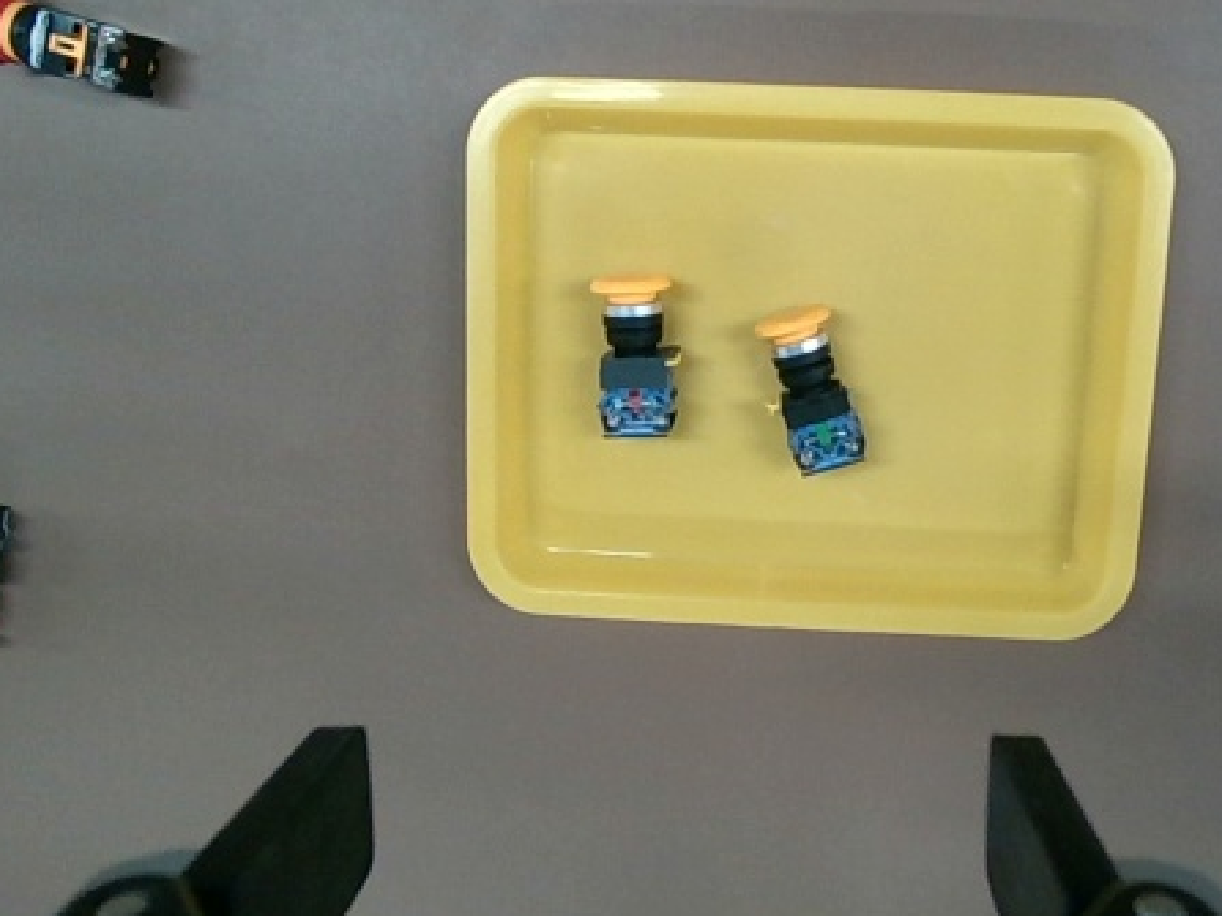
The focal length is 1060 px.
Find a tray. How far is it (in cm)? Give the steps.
Location: (1029, 263)
Opposite edges: (465, 341), (1156, 374)
Apparent span = √((1156 − 465)² + (374 − 341)²) = 692 px
Real span ≈ 33.3 cm
Depth = focal length × real span / apparent span = 1060 × 33.3 / 692 = 51.0 cm
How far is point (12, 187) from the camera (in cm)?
53.7
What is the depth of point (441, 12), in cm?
51.6
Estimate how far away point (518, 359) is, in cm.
53.5
